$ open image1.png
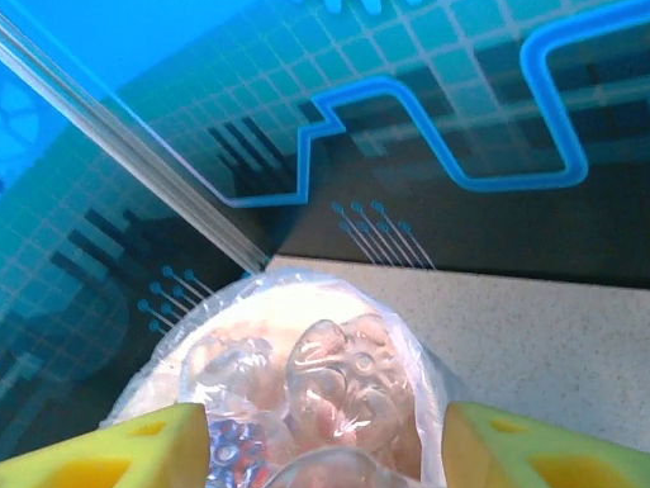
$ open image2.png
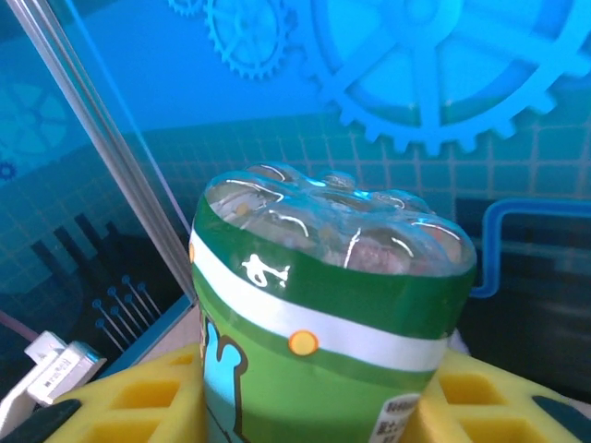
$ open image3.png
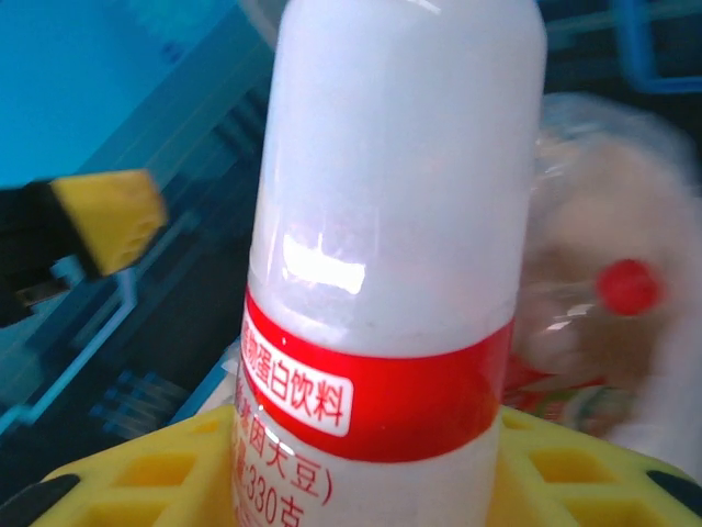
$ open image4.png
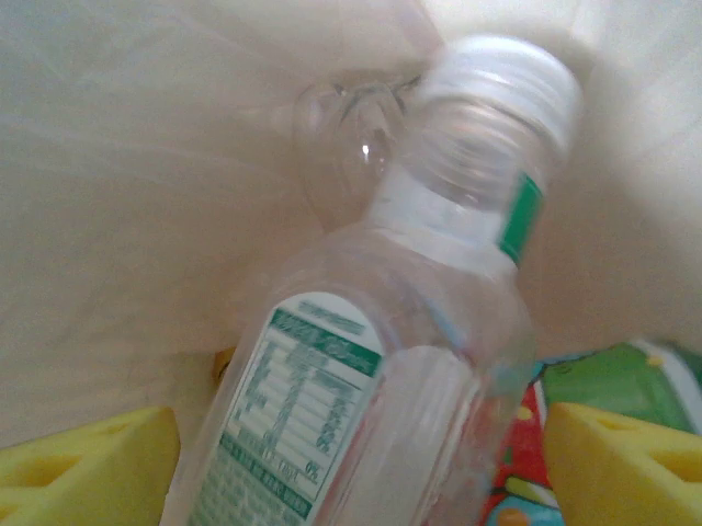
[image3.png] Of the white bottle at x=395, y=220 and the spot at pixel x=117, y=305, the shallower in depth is the white bottle at x=395, y=220.
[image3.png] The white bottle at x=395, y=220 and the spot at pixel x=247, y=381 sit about 0.035 meters from each other.
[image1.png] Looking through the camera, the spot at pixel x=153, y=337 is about 0.876 meters away.
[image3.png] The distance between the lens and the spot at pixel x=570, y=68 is 0.483 meters.
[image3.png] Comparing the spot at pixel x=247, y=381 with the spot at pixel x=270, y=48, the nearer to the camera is the spot at pixel x=247, y=381.
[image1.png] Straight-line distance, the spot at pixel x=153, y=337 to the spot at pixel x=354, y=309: 0.705 meters.
